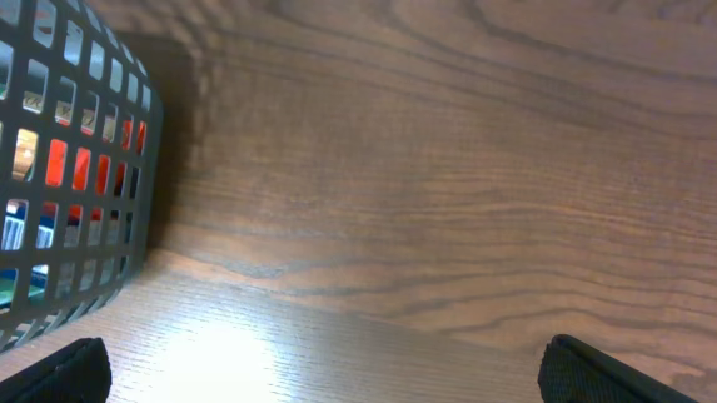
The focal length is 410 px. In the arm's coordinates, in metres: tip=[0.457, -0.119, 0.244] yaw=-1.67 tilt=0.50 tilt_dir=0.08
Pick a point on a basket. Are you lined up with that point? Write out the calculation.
Basket: at (48, 112)
Where the gripper would land: (357, 284)
Offset right in the image: about -0.163 m
Offset up in the image: about 0.101 m
Image right, in the arm's axes = (cos(yaw), sin(yaw)) = (cos(-1.67), sin(-1.67)) = (-0.099, -0.995)
Image up, in the arm's axes = (-sin(yaw), cos(yaw)) = (0.995, -0.099)
Move = offset right * image right + offset up * image up = -0.163 * (-0.099, -0.995) + 0.101 * (0.995, -0.099) = (0.117, 0.152) m
New position = tip + move = (0.457, -0.119) + (0.117, 0.152) = (0.574, 0.033) m
Distance to move = sqrt(0.117^2 + 0.152^2) = 0.192 m
Lined up (within 0.02 m)? 0.192 >= 0.02, so no
